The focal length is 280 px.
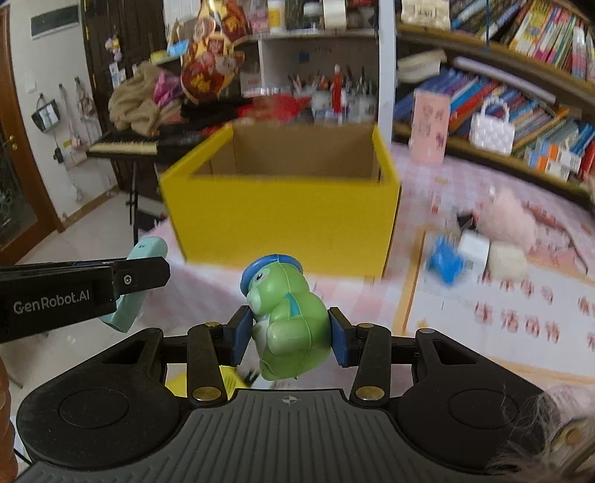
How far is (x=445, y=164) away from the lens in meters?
0.560

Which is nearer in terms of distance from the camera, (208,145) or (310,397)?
(310,397)

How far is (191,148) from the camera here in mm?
604

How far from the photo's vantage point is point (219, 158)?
39.2 cm

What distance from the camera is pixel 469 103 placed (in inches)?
21.57

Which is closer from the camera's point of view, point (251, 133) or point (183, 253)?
point (183, 253)

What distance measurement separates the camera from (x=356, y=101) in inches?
31.08

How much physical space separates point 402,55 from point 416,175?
1.299 feet

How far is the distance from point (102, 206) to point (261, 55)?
6.899 feet

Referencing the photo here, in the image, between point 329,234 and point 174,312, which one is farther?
point 174,312

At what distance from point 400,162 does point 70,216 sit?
2.548 m

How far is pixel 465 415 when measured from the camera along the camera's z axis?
4.3 centimetres

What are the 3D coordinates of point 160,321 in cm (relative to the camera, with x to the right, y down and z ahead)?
(-25.1, 14.7, 49.2)

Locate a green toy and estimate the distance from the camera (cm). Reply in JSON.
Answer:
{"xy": [288, 327], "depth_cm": 11.6}

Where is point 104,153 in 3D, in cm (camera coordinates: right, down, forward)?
(-71.4, -36.5, 86.1)

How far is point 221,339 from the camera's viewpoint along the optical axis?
0.324ft

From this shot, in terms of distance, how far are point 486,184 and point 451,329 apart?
424 millimetres

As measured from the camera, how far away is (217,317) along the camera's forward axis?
13.76 inches
